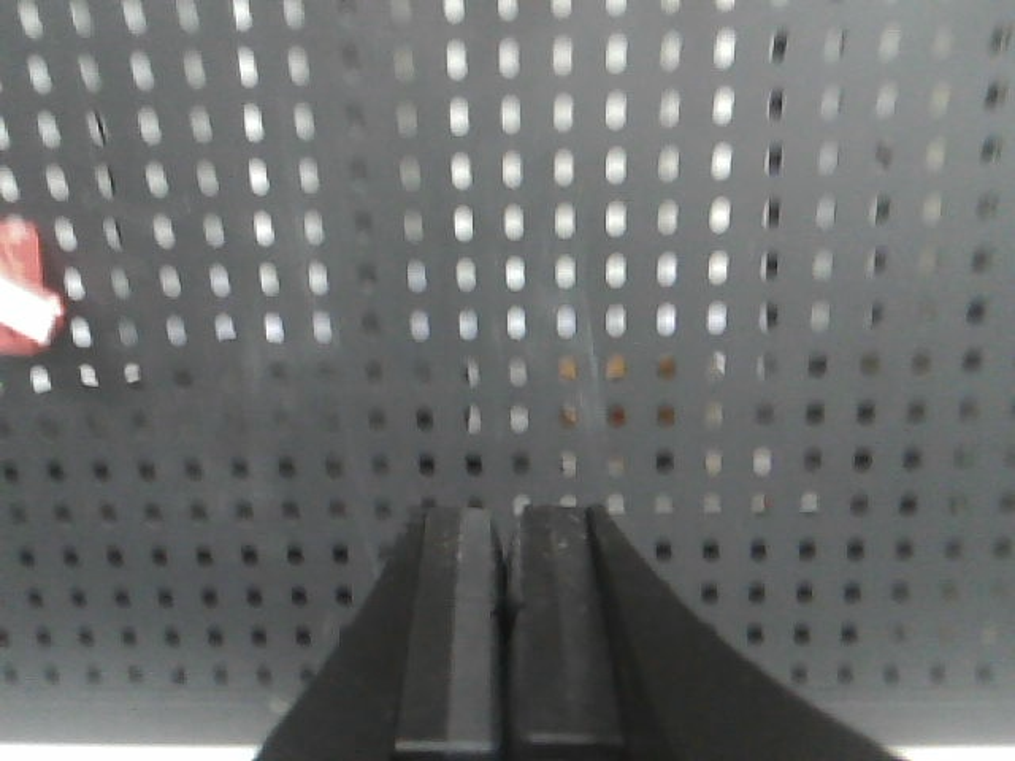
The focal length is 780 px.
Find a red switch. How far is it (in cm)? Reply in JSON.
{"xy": [29, 308], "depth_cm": 23.9}
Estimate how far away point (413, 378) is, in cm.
25.8
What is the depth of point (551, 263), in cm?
24.7
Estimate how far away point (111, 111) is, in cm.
24.2
